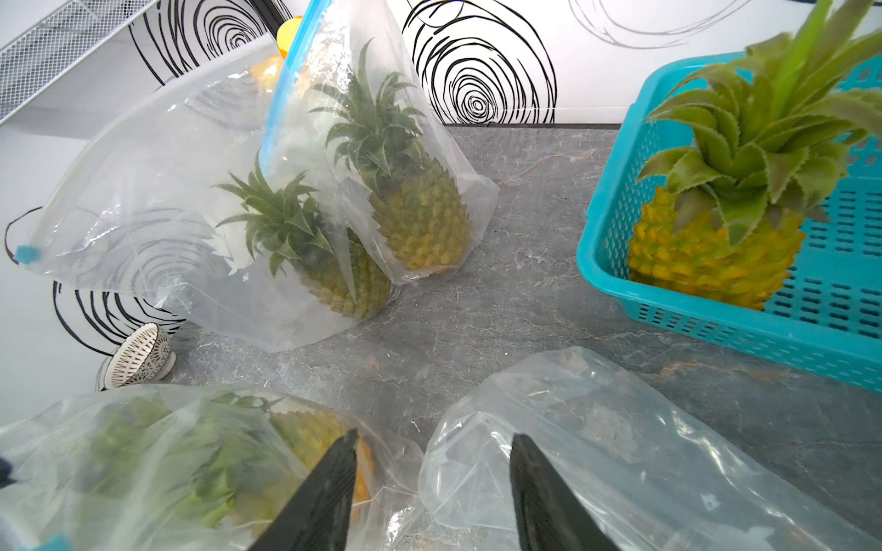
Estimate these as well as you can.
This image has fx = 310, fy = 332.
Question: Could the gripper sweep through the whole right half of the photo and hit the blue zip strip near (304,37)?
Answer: no

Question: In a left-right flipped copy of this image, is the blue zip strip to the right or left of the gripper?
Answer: right

